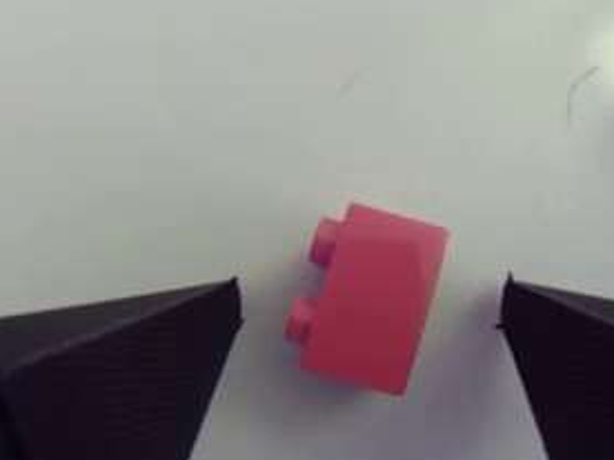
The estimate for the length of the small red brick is 0.031 m.
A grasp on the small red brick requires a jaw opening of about 0.020 m.
